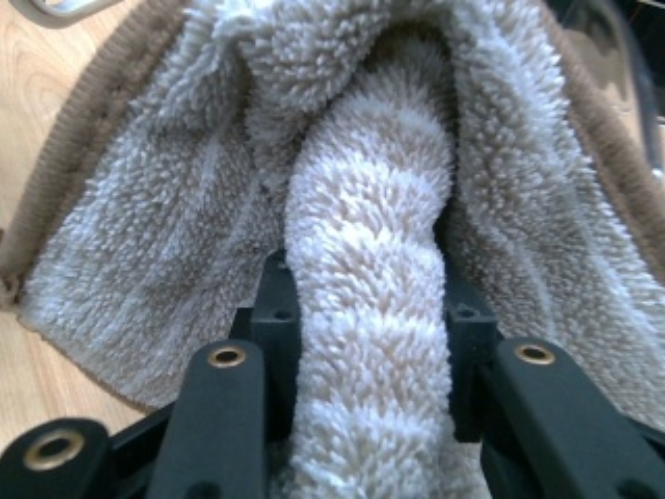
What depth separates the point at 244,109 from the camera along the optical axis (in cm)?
8.2

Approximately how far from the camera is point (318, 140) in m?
0.080

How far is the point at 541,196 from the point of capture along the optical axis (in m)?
0.084

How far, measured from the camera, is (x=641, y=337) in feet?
0.284

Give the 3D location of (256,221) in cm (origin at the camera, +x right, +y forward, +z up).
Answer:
(-1.5, 8.9, 0.6)

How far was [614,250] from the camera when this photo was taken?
8.6 centimetres

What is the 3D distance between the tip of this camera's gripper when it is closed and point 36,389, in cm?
11.9

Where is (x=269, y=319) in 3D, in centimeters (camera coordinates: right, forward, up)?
(-1.0, 7.3, -1.1)

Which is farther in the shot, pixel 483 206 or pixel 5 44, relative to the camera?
pixel 5 44

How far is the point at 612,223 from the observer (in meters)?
0.085

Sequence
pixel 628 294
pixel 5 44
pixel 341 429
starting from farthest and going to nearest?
pixel 5 44, pixel 628 294, pixel 341 429

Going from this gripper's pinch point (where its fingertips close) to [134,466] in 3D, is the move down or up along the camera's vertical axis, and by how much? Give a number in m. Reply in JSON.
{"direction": "down", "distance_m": 0.024}

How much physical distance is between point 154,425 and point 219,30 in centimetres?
6.3

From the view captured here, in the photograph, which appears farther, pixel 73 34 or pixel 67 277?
pixel 73 34

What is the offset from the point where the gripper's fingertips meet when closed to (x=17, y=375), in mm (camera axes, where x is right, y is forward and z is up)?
(-114, 39, -37)

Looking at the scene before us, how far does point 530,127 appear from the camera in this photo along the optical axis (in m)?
0.079

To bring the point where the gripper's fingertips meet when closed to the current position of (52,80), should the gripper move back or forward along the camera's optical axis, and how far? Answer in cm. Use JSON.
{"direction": "forward", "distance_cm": 16.0}

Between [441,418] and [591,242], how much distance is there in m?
0.045

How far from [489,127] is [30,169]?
22.5cm

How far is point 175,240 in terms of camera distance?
0.281ft

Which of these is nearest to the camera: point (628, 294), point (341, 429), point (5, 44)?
point (341, 429)

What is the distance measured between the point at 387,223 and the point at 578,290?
4.3 centimetres

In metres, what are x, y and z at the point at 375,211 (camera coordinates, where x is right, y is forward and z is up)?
(0.007, 0.076, 0.006)

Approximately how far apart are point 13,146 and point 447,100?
23.7 cm

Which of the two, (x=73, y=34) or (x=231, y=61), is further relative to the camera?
(x=73, y=34)

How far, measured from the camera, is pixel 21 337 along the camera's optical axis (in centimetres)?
16.0

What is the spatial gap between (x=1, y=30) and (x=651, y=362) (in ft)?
1.306
